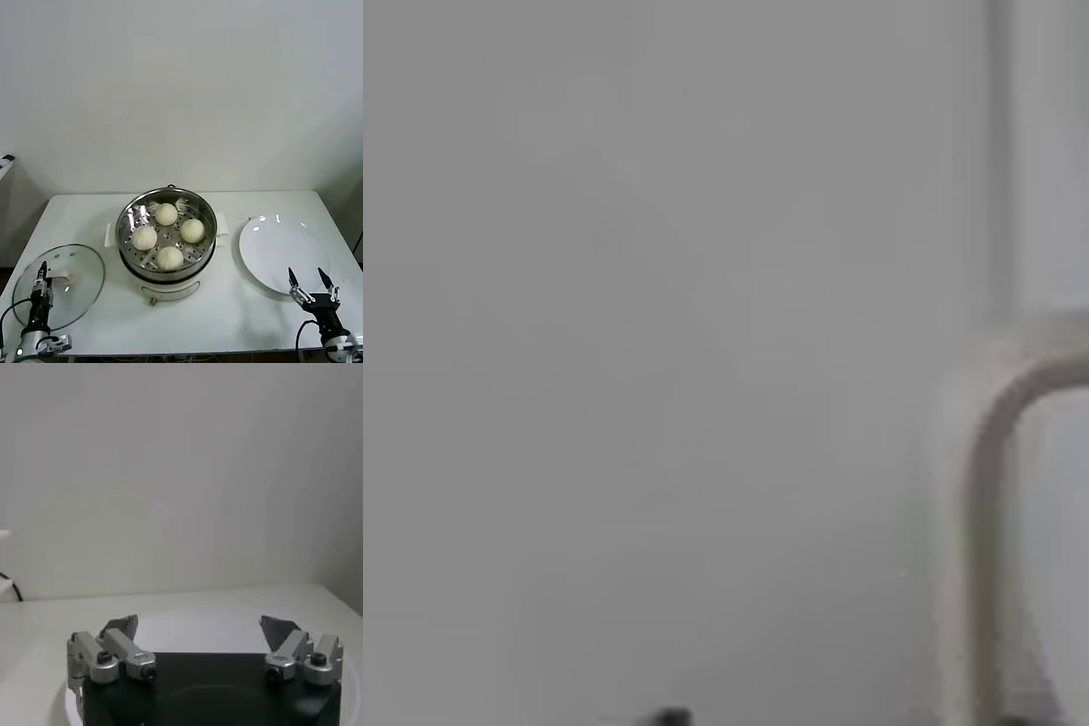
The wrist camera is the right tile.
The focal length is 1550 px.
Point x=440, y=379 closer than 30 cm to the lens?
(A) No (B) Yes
A
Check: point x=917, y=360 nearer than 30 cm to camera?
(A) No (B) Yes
A
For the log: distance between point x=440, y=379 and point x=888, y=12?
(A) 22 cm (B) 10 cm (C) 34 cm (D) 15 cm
A
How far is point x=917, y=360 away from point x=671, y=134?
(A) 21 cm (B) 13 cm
B
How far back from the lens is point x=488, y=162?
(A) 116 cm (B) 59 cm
B
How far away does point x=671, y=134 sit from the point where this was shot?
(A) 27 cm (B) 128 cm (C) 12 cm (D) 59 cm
D
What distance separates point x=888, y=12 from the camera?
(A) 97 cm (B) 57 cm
B
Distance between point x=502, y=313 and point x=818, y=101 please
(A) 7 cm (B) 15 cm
B
